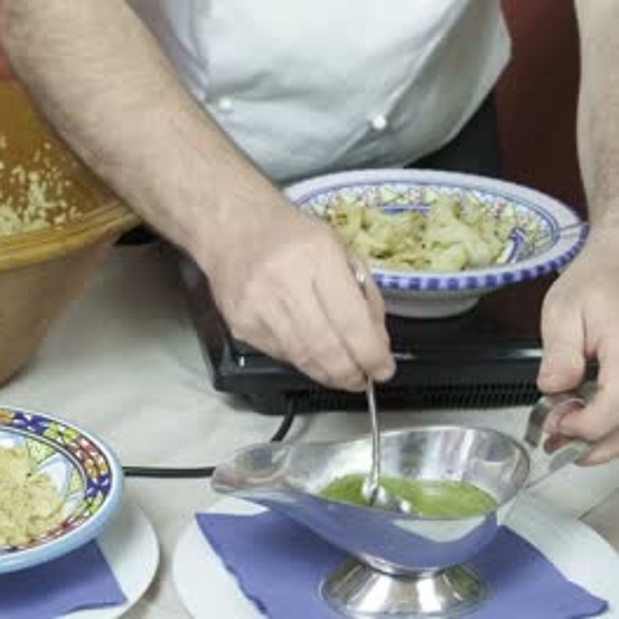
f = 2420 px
The point at 479,245 and the silver spoon handle near 371,399: distance? Roughly is fine. Answer in a sentence.
Answer: The point at 479,245 and the silver spoon handle near 371,399 are 28 cm apart.
Between the point at 87,3 and the silver ladle near 376,437, what's the distance? Roughly is fine. Answer in a sentence.
Answer: In the real scene, the point at 87,3 and the silver ladle near 376,437 are separated by 42 cm, point to point.
Depth estimate for the silver spoon handle near 371,399, please. Roughly is fine. Answer in a sentence.
Answer: In this image, the depth of the silver spoon handle near 371,399 is roughly 157 cm.
Let me know the depth of the silver ladle near 376,437. Roughly is fine. Tell me briefly.
Answer: The silver ladle near 376,437 sits 157 cm from the camera.
Tell me the distance from the viewpoint to the point at 479,245. Roughly is fine. Answer in a sentence.
Answer: In camera coordinates, the point at 479,245 has a depth of 180 cm.
How far away from the viewer does the point at 139,460 sit? Roughly is fine. Answer in a sentence.
Answer: In this image, the depth of the point at 139,460 is roughly 174 cm.
